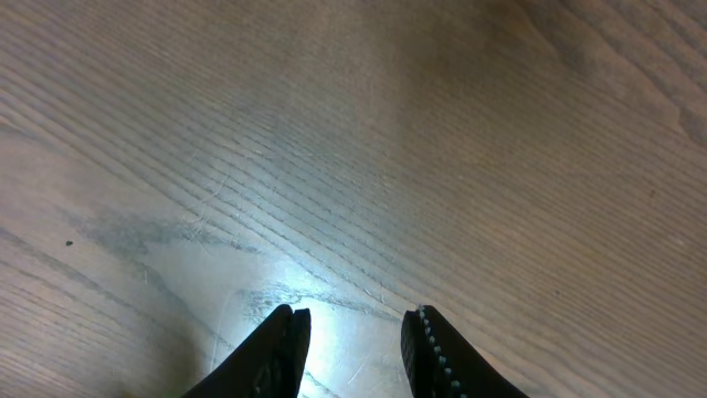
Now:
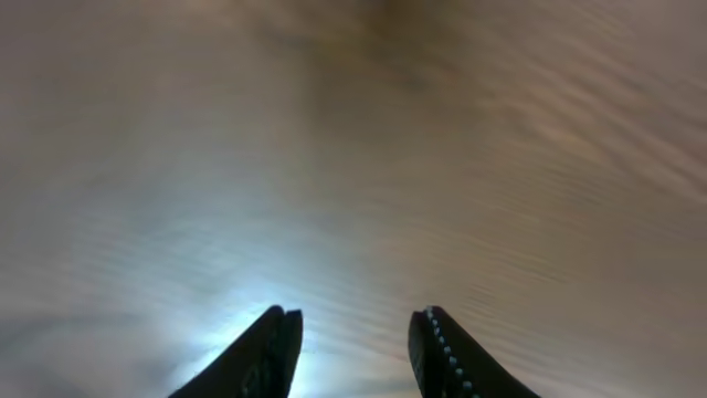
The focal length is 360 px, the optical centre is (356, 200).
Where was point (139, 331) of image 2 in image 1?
[253, 262]
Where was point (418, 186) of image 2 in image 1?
[561, 181]
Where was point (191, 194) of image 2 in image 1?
[331, 141]
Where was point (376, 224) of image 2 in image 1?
[505, 212]
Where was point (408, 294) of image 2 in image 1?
[519, 293]
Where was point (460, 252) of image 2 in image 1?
[588, 263]
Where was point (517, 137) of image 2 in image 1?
[692, 150]
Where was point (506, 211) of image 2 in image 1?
[654, 230]
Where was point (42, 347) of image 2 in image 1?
[171, 255]
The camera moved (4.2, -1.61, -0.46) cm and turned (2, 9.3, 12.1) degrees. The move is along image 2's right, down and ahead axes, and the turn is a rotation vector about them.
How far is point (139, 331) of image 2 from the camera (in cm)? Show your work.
Match in image 1: (253, 262)
Lens distortion: small
Without the rotation = (253, 262) rotated by (-2, -9.3, -12.1) degrees = (204, 307)
Disparity in x = 204 - 139 = 65 px
Pixels from centre = 204 - 356 = -152 px
Depth = (focal length * move right - pixels from centre * move ahead) / disparity = (360 * 4.2 - (-152) * (-0.46)) / 65 = (1512 - 69.92) / 65 = 1442.08 / 65 = 22.2 cm
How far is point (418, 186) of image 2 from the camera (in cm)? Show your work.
Match in image 1: (561, 181)
Lens distortion: small
Without the rotation = (561, 181) rotated by (-2, -9.3, -12.1) degrees = (483, 161)
Disparity in x = 483 - 418 = 65 px
Pixels from centre = 483 - 356 = 127 px
Depth = (focal length * move right - pixels from centre * move ahead) / disparity = (360 * 4.2 - 127 * (-0.46)) / 65 = (1512 - (-58.42)) / 65 = 1570.42 / 65 = 24.2 cm
